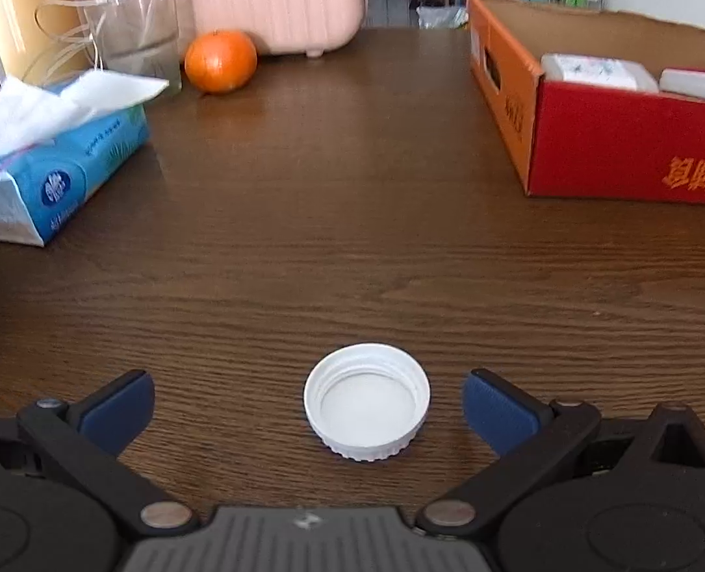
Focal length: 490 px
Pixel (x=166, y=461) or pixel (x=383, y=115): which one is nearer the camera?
Pixel (x=166, y=461)
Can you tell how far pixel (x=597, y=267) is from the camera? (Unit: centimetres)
21.4 cm
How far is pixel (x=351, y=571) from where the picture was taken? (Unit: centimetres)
5.1 cm
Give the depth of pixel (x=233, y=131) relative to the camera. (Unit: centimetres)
33.5 cm
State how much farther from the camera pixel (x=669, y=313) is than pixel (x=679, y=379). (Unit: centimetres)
2.5 cm
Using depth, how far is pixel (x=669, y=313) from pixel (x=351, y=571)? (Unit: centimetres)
20.3 cm
